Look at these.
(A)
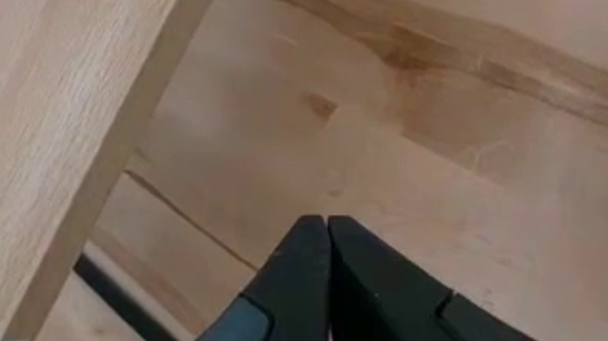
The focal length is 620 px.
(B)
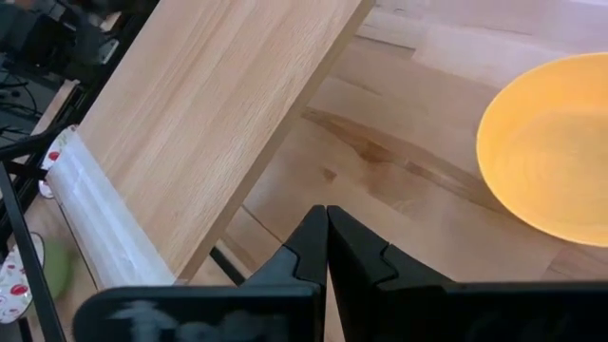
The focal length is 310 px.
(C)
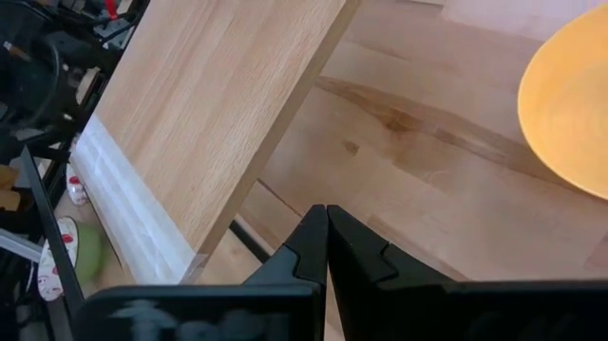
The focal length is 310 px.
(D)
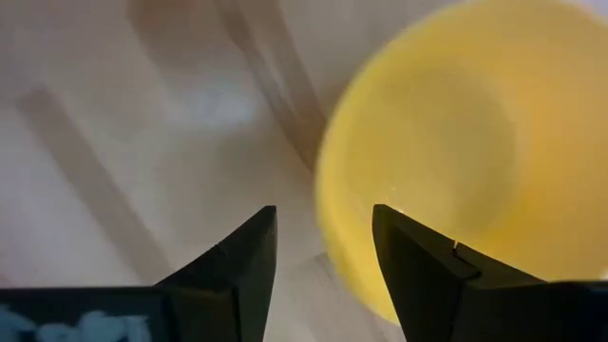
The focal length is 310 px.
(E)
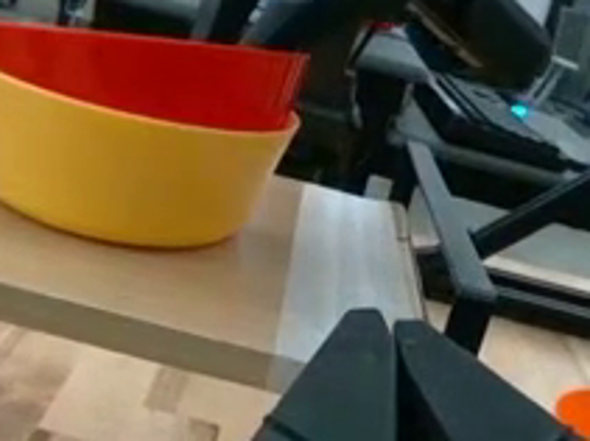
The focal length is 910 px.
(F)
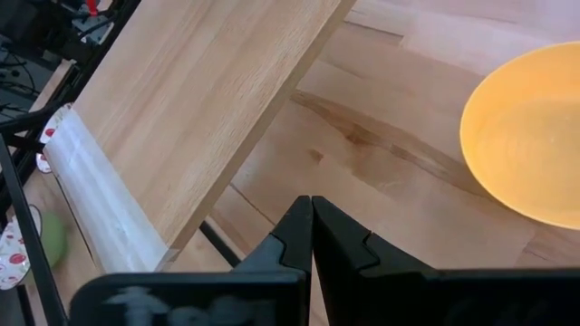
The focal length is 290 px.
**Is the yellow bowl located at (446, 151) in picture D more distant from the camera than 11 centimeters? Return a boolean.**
True

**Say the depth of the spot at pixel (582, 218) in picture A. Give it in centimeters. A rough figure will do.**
The spot at pixel (582, 218) in picture A sits about 23 centimeters away.

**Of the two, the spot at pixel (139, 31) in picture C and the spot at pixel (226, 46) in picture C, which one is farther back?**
That's the spot at pixel (139, 31) in picture C.

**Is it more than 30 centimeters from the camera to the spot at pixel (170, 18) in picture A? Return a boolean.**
False

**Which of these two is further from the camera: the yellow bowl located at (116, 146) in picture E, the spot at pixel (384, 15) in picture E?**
I'd go with the spot at pixel (384, 15) in picture E.

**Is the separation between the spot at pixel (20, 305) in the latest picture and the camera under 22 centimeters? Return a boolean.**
False

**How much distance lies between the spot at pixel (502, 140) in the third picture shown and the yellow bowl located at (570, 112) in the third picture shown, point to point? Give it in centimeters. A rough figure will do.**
4 centimeters

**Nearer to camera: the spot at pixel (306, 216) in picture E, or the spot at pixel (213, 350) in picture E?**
The spot at pixel (213, 350) in picture E is the nearer one.

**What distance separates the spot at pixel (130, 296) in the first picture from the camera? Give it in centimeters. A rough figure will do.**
Roughly 33 centimeters.

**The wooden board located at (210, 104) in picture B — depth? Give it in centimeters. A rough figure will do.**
Depth: 19 centimeters.

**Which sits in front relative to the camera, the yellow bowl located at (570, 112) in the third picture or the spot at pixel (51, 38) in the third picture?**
The yellow bowl located at (570, 112) in the third picture is nearer the lens.

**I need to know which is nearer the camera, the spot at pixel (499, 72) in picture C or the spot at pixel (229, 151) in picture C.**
The spot at pixel (229, 151) in picture C, I think.

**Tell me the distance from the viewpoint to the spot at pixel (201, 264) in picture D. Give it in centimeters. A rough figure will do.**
About 7 centimeters.

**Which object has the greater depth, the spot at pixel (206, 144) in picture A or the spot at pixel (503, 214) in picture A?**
The spot at pixel (206, 144) in picture A, by depth.

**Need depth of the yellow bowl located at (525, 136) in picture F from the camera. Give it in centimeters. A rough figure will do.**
Depth: 22 centimeters.

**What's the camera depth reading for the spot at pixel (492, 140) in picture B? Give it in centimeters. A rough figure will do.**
Estimated at 21 centimeters.

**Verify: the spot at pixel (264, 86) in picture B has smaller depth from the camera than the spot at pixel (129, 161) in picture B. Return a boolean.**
True

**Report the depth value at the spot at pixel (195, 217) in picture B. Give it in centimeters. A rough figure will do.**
17 centimeters.

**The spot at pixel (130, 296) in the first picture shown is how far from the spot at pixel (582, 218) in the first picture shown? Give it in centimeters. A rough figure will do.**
About 22 centimeters.

